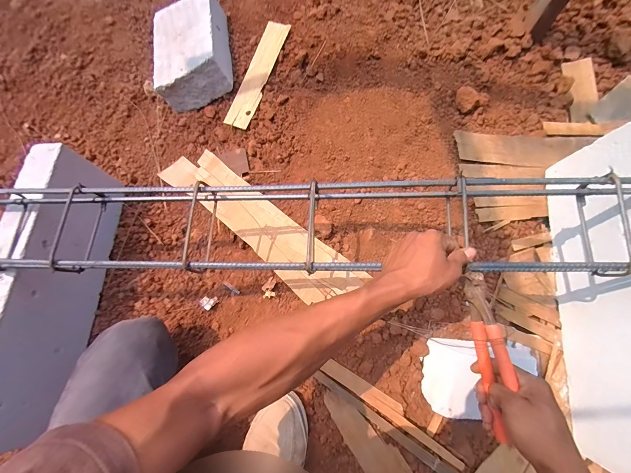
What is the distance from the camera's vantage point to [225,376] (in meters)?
0.268

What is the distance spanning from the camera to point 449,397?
0.480 metres

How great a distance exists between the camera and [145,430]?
212 mm

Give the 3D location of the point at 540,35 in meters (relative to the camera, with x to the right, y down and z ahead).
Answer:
(0.612, -0.548, 0.770)

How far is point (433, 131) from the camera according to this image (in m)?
0.672

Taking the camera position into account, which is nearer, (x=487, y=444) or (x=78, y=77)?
(x=487, y=444)

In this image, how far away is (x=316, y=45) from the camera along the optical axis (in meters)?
0.744

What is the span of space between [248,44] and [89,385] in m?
0.897

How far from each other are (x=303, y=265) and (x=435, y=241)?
0.621ft

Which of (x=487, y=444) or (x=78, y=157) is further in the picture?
(x=78, y=157)

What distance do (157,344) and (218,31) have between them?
81.8cm

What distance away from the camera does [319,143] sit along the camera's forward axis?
687mm

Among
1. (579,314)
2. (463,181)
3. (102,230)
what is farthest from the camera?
(102,230)

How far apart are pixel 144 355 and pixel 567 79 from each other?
1177 mm

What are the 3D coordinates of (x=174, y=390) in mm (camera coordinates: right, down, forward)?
(-123, 134, 246)

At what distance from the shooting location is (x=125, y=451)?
0.627 ft

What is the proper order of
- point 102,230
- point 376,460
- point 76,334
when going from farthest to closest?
point 102,230, point 76,334, point 376,460

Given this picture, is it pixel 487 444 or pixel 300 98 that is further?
pixel 300 98

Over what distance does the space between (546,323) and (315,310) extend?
0.581 metres

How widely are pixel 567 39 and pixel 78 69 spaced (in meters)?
1.467

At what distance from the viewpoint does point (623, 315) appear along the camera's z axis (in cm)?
48.1

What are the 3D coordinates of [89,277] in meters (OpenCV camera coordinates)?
(-0.511, 0.093, 0.641)

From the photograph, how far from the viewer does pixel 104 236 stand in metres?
0.742
